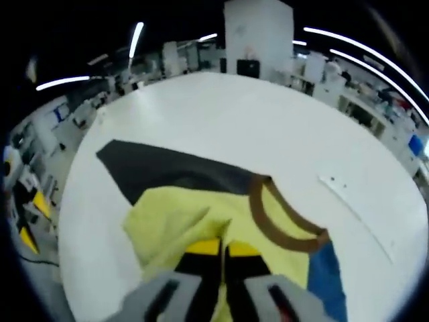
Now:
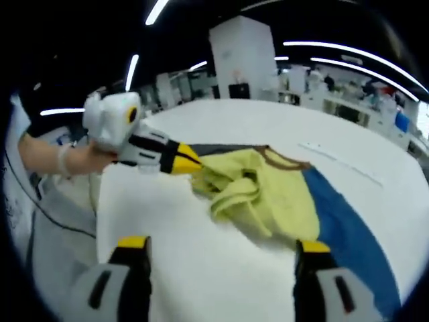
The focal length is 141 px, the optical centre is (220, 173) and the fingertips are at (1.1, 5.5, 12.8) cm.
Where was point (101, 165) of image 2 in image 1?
out of view
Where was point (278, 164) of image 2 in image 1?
[276, 229]
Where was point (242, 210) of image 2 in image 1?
out of view
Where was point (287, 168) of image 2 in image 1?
[290, 241]
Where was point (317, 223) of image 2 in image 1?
out of view
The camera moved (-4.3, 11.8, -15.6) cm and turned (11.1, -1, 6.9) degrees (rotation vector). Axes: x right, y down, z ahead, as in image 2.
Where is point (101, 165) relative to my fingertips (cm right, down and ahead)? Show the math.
Same point in image 1: out of view, so can't triangulate
Depth ≈ 16.0 cm
Right of the camera ≈ -18.5 cm
Down from the camera ≈ -1.3 cm
Offset = (right, down, depth) − fingertips = (-18.5, -1.3, 16.0) − (1.1, 5.5, 12.8) = (-19.6, -6.8, 3.2) cm
Between the fingers? no
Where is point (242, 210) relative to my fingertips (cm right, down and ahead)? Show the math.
Same point in image 1: out of view, so can't triangulate
Depth ≈ 19.1 cm
Right of the camera ≈ 3.1 cm
Down from the camera ≈ 5.2 cm
Offset = (right, down, depth) − fingertips = (3.1, 5.2, 19.1) − (1.1, 5.5, 12.8) = (2.0, -0.3, 6.3) cm
Between the fingers? no
